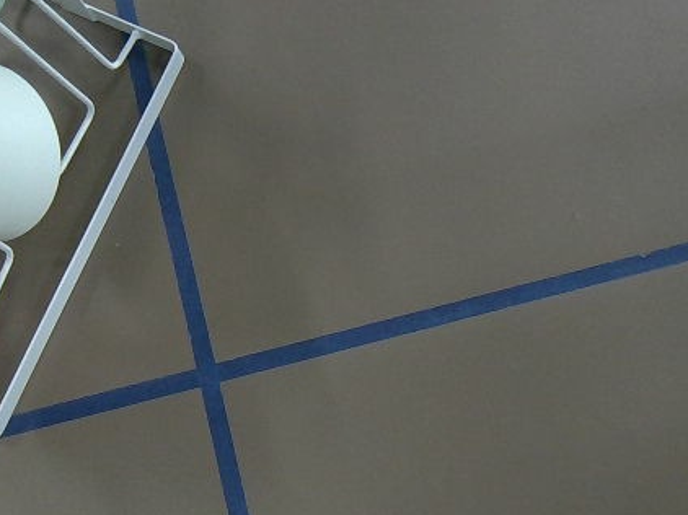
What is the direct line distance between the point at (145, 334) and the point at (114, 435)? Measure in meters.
0.053 m
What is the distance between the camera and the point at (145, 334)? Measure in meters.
0.396 m
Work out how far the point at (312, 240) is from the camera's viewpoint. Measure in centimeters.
40.1 cm
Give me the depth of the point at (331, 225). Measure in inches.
15.8 in
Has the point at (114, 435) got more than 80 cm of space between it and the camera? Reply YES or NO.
NO
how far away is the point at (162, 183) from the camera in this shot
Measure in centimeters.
41.1 cm
